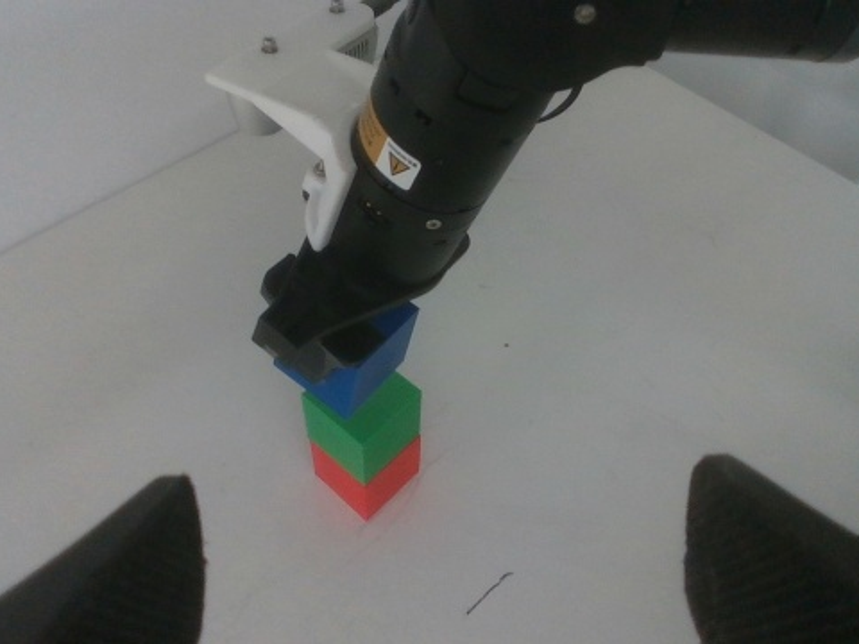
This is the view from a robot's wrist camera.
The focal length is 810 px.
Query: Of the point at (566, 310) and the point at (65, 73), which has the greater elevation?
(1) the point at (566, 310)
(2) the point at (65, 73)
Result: 2
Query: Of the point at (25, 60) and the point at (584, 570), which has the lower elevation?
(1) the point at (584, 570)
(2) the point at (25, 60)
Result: 1
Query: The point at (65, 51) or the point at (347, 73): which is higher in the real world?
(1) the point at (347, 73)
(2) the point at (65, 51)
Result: 1
